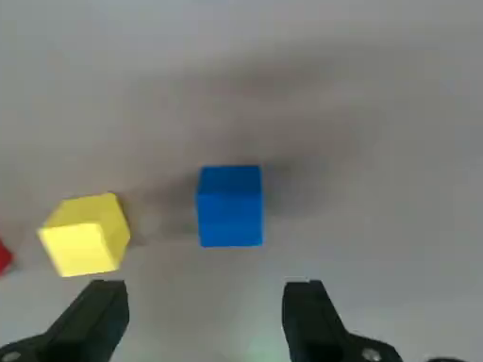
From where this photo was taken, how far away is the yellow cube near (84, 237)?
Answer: 11.2 inches
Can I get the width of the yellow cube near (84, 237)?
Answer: 2.8 inches
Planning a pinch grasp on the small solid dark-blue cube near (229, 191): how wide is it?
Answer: 1.9 inches
